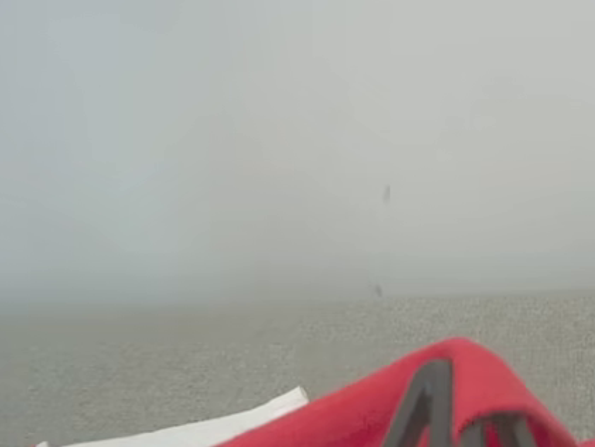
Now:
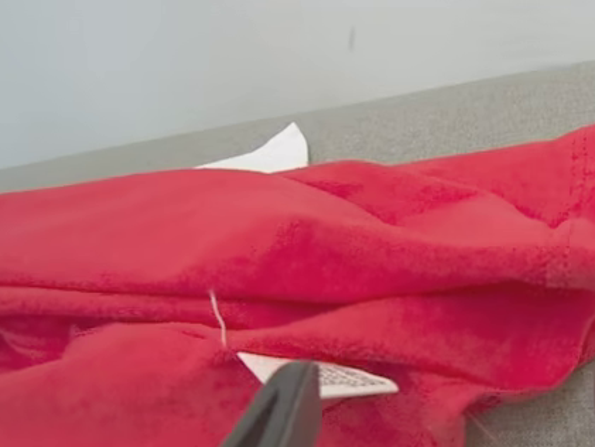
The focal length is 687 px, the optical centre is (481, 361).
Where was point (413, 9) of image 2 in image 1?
[454, 177]
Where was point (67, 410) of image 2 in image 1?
out of view
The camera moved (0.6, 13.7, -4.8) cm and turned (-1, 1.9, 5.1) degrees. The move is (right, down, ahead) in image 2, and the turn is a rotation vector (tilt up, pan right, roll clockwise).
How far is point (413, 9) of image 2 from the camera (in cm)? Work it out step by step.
Match in image 1: (454, 177)
Lens distortion: small
Without the rotation = (454, 177) rotated by (1, -1.9, -5.1) degrees = (414, 168)
Parallax in y = 168 - 9 = 159 px
Pixels from centre = 168 - 361 = -193 px
Depth = (focal length × move down - pixels from centre × move ahead) / parallax = (687 × 13.7 - (-193) × (-4.8)) / 159 = (9411.9 - 926.4) / 159 = 8485.5 / 159 = 53.4 cm
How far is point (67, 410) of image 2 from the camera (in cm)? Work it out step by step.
Match in image 1: out of view, so can't triangulate
Depth by eye ≈ 17.3 cm
